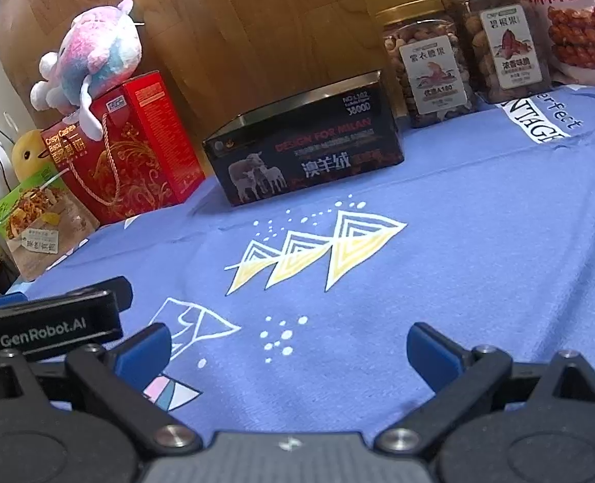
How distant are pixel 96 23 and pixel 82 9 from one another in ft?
0.489

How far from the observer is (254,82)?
0.547 m

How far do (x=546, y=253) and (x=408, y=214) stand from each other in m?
0.111

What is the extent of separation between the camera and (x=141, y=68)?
0.553 m

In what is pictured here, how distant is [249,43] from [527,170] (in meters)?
0.430

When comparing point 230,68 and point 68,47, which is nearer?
point 68,47

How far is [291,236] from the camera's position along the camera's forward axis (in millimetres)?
318

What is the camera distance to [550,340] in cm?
14.3

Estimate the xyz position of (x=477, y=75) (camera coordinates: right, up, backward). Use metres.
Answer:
(0.225, 0.205, -0.405)

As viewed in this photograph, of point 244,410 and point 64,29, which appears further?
point 64,29

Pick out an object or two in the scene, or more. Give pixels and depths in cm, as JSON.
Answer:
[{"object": "printed blue cloth", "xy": [503, 225], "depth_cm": 22.1}]

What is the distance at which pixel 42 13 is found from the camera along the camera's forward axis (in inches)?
19.38

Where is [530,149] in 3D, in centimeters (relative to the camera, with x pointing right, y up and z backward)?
(19.7, 7.6, -27.3)

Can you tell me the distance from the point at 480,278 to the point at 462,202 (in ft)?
0.269

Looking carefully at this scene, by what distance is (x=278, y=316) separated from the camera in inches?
9.38

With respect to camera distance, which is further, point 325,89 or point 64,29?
point 64,29

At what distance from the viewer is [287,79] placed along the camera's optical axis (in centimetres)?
53.8

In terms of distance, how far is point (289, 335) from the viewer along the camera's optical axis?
0.724ft
